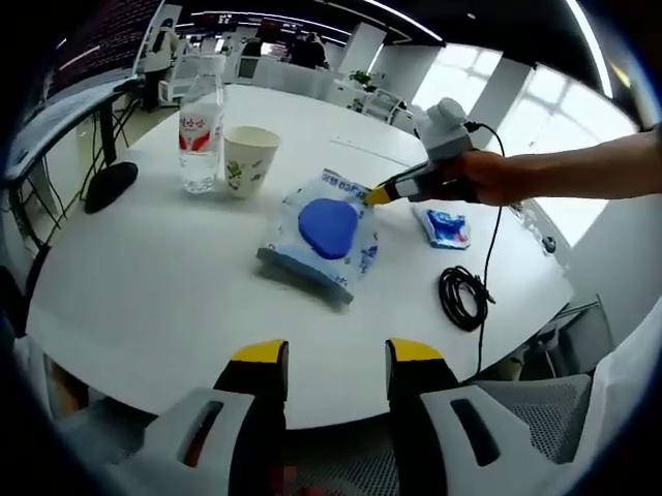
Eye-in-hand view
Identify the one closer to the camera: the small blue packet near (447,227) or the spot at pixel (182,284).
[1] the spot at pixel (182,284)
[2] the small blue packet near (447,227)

1

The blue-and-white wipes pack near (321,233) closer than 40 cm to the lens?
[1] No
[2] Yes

2

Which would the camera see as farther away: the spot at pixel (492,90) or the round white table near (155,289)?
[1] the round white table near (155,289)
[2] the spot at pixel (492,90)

2

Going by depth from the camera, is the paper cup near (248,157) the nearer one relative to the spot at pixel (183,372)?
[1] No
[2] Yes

1

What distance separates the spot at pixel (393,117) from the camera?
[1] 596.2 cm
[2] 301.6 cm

2

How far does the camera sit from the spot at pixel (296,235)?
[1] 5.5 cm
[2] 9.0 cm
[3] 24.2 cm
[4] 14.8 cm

3

